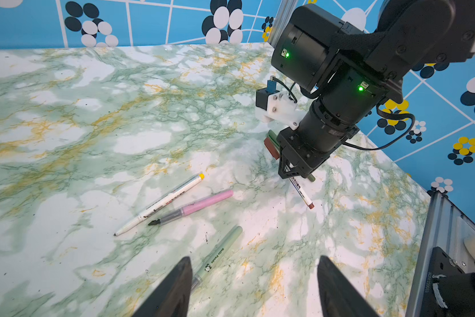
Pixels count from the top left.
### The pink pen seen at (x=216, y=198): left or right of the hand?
Going by the photo, left.

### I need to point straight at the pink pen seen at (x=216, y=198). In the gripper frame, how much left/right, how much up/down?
Go 5.2 cm left and 9.4 cm down.

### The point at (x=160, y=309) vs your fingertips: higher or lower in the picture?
The point at (x=160, y=309) is lower in the picture.

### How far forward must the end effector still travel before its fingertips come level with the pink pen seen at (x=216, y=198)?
Around 17.1 cm forward.

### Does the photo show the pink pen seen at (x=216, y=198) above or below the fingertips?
The pink pen seen at (x=216, y=198) appears above the fingertips in the photo.

